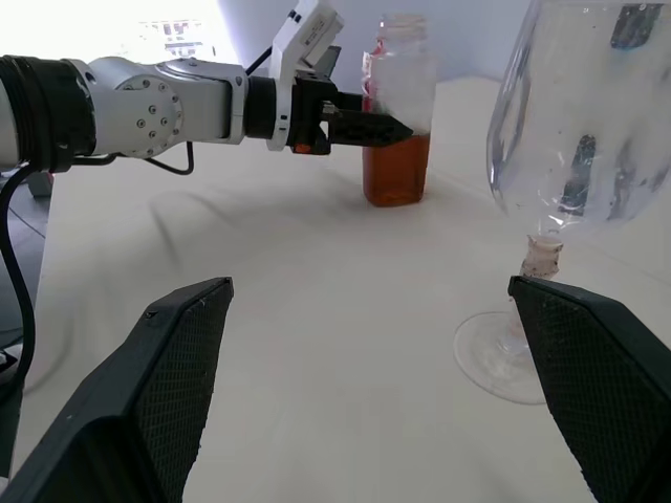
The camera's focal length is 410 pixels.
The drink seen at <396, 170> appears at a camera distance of 0.369m.
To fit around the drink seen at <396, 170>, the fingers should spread 0.058m.
